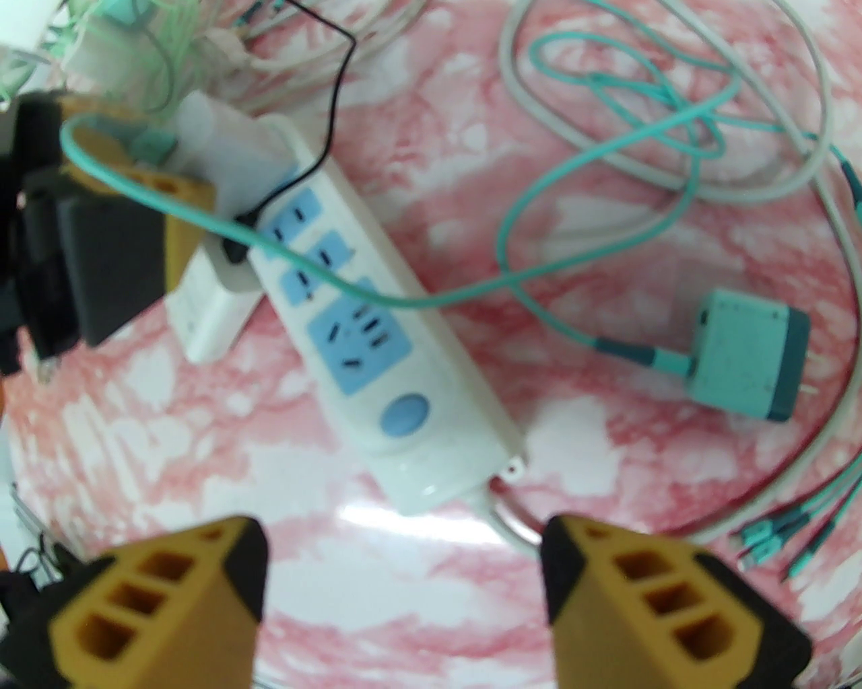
1. In the camera image, which side of the plug at x=749, y=350, left or right, is the one nearer the gripper?
Left
2. Does moving the white blue-faced power strip at x=399, y=386 leftward, as the camera sees it, eat into the gap between it and the plug at x=749, y=350?
No
